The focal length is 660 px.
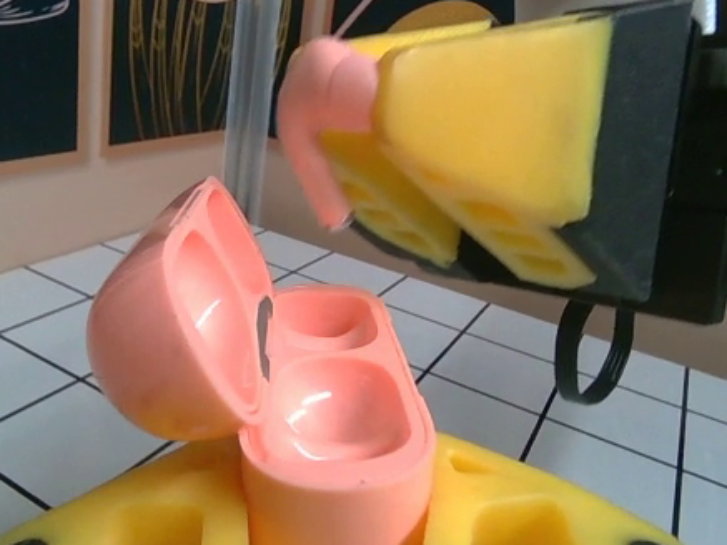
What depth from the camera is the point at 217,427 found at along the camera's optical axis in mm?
69

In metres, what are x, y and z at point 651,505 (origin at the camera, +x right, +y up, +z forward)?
(0.191, -0.155, 0.463)

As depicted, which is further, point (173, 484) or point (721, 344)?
point (721, 344)

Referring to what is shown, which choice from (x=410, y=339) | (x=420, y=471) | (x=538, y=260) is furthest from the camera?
(x=410, y=339)

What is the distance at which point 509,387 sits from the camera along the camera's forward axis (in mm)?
578

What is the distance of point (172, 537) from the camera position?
7.0cm

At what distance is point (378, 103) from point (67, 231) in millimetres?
661

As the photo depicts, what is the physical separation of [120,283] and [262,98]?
84.0cm

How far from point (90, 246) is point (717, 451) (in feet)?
2.063

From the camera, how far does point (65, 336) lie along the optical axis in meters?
0.535

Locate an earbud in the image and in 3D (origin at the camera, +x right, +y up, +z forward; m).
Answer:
(321, 110), at (-0.007, 0.027, 0.109)

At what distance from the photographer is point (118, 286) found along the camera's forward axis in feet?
0.219

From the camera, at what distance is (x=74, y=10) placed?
602 millimetres

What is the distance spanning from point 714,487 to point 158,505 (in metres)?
0.518

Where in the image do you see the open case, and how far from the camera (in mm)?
(170, 336), 64 mm

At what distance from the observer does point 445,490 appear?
0.074 meters

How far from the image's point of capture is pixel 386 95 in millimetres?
100

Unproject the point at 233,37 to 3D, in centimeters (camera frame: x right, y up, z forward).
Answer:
(-17.0, 30.8, 83.3)

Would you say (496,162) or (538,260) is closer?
(496,162)
